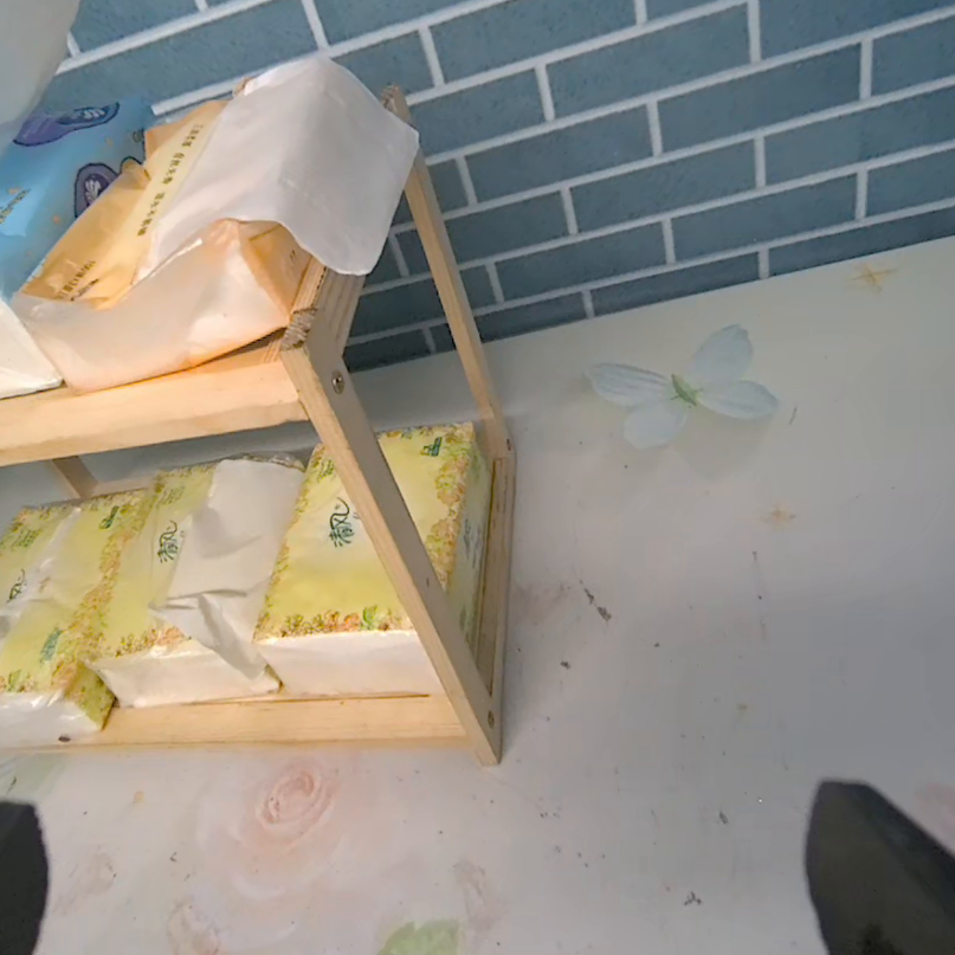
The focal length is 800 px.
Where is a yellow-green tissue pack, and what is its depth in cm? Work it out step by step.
Position in the image: (192, 586)
Endpoints: (181, 702), (210, 465)
Size in the image = √((210 - 181)² + (702 - 465)²) = 239 px
True size ≈ 12.4 cm
Distance from the camera = focal length × true size / size in the image = 800 × 12.4 / 239 = 41.5 cm
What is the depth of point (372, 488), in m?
0.271
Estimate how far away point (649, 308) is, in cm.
57.2
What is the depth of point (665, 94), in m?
0.505
